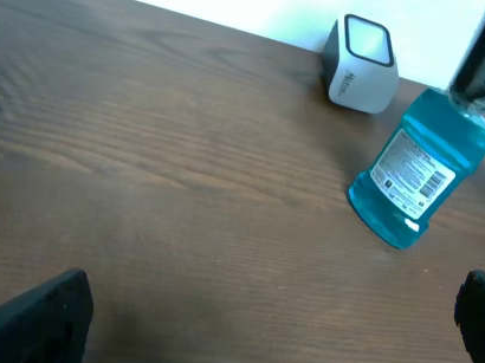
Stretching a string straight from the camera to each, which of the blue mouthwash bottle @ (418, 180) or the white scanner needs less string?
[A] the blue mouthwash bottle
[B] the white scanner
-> [A] the blue mouthwash bottle
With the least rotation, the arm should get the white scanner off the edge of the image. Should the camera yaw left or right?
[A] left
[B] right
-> [A] left
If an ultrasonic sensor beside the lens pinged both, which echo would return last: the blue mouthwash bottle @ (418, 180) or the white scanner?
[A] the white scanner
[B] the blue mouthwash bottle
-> [A] the white scanner
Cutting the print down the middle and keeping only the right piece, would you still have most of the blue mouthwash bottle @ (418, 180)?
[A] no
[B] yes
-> [B] yes
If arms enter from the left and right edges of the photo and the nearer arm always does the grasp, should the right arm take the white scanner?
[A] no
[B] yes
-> [B] yes
